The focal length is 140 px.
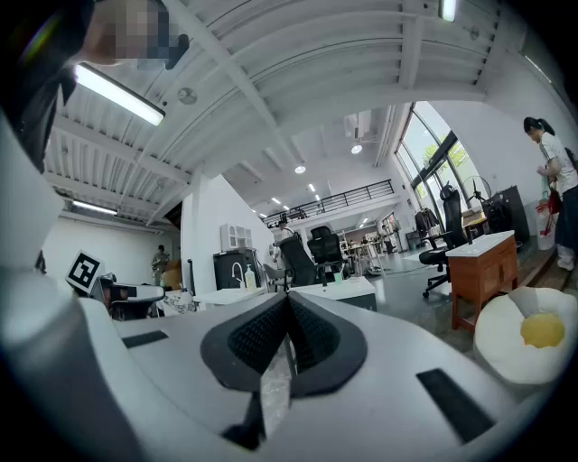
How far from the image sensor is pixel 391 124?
3.610 metres

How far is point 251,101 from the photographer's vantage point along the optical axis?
1.145 m

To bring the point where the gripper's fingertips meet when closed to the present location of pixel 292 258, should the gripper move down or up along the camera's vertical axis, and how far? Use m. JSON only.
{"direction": "down", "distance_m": 0.312}

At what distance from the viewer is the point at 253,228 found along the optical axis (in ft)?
14.484

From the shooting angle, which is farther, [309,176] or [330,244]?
[309,176]

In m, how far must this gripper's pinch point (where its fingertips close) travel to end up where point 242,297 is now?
1.205

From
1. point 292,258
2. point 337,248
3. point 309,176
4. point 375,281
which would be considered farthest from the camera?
point 309,176

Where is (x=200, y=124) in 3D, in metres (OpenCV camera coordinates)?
(-1.161, -1.335, 1.337)

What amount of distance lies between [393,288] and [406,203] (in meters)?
5.179

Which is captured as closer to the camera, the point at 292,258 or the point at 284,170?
the point at 292,258

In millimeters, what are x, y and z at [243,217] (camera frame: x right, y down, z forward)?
(-1430, -291, 4129)

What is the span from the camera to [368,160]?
6.037 meters

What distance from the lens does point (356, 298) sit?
71.5 centimetres

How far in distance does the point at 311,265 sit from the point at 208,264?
4.868 ft

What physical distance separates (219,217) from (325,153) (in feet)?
18.873

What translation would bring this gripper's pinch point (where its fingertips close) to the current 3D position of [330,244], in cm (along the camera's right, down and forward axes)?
(57.9, 19.1, 170.5)

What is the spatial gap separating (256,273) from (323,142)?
603.3 cm

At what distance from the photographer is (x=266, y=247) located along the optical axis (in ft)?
15.730

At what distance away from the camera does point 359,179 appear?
6323 mm

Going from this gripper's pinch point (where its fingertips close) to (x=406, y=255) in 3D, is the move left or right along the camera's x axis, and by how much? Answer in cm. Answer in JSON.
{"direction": "right", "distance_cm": 400.6}

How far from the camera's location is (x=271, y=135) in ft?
5.267

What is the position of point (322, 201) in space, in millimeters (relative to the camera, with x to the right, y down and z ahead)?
(1833, -1344, 7232)

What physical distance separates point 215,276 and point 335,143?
21.900ft

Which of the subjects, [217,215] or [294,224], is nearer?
[217,215]

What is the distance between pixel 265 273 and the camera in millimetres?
2238

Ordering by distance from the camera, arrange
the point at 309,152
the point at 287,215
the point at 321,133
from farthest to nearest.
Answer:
the point at 287,215
the point at 309,152
the point at 321,133

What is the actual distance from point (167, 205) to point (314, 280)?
3.443 m
